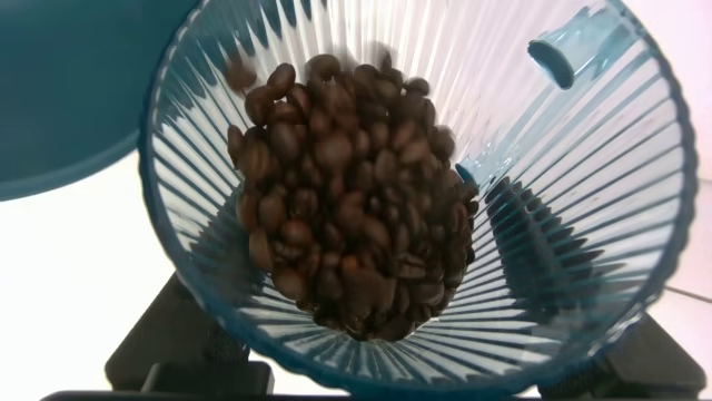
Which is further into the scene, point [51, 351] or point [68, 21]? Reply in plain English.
That would be point [51, 351].

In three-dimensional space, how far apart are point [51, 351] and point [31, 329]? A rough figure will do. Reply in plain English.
roughly 2 centimetres

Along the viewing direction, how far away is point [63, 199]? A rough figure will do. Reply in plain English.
17 centimetres.

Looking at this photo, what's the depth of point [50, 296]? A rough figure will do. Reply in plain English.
It's 18 centimetres away.

